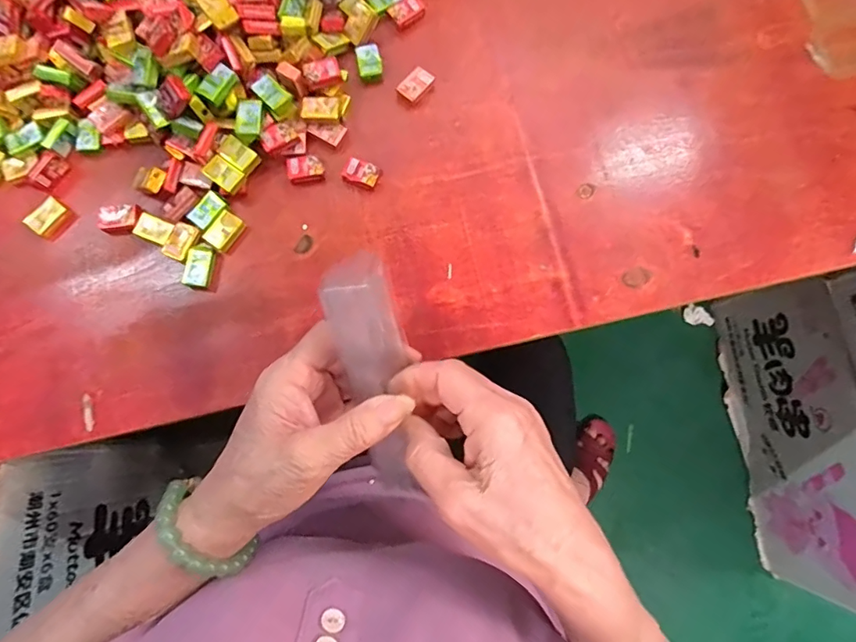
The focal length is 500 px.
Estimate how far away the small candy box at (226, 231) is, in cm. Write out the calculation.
Opposite edges: (238, 216), (212, 247)
Real size ≈ 2.8 cm
Size in pixels = √((238 - 212)² + (247 - 216)²) = 40 px
Depth = focal length · real size / size in pixels = 500 · 2.8 / 40 = 35.0 cm
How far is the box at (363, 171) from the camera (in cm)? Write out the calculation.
Opposite edges: (344, 167), (379, 179)
Real size ≈ 2.7 cm
Size in pixels = √((379 - 344)² + (179 - 167)²) = 37 px
Depth = focal length · real size / size in pixels = 500 · 2.7 / 37 = 36.5 cm
